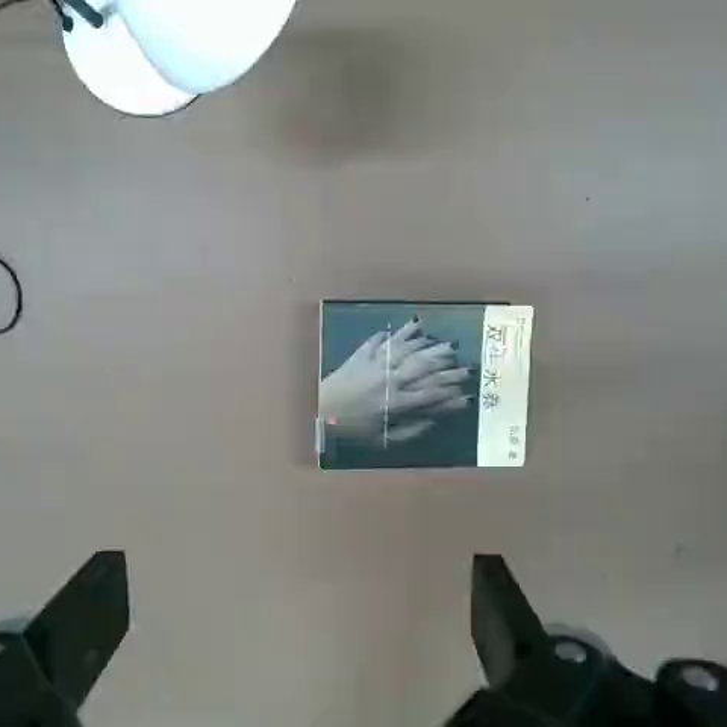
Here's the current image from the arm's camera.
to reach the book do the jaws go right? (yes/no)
yes
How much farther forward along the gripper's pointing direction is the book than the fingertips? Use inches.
16.8in
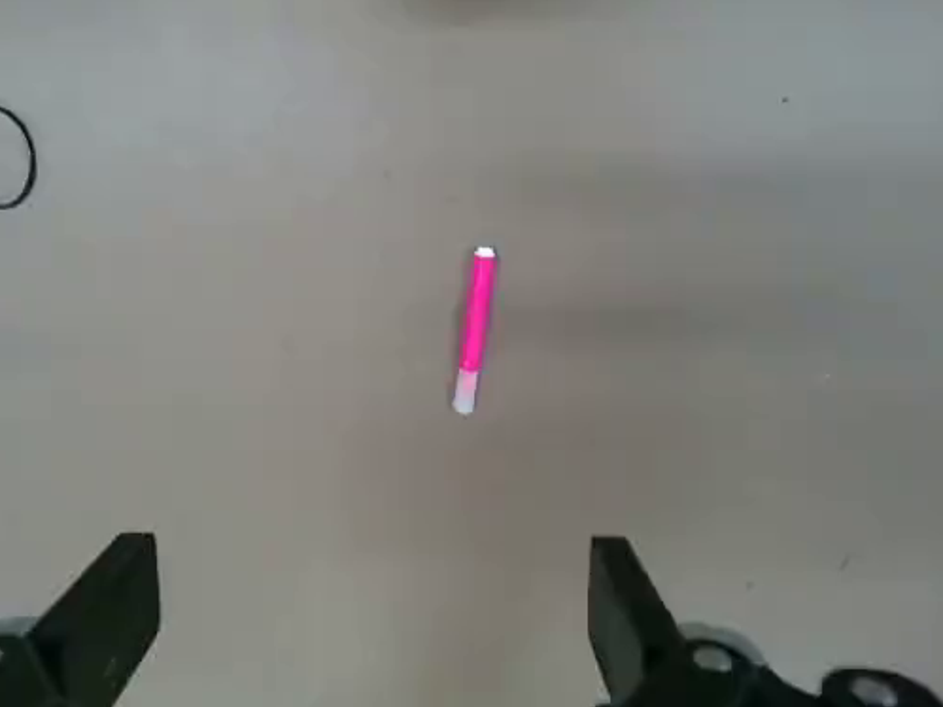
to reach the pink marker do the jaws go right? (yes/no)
yes
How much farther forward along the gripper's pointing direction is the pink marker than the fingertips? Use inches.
16.4in
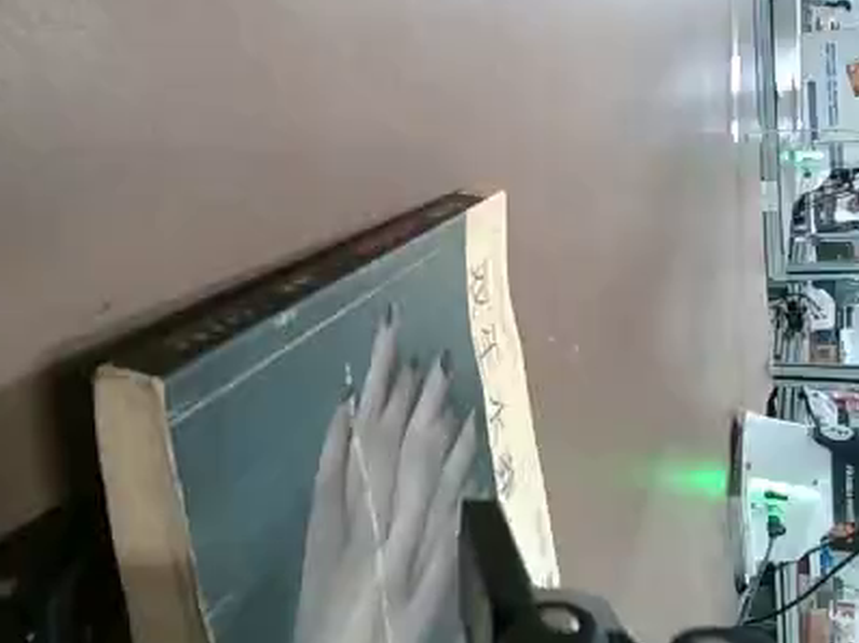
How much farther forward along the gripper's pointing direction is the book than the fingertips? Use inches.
0.4in
